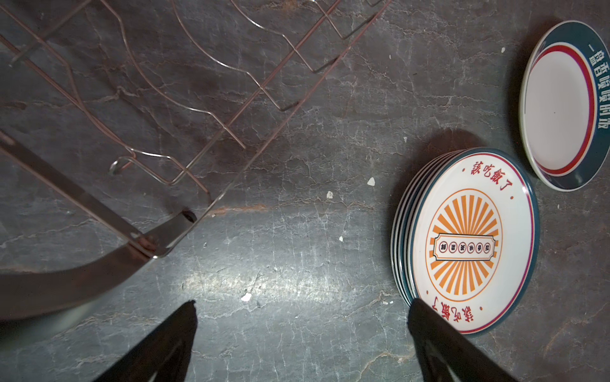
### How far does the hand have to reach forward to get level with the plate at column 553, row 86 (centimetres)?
25

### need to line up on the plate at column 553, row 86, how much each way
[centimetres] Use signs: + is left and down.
(-34, -7)

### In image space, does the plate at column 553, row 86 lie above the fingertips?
yes

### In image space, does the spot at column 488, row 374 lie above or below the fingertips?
below

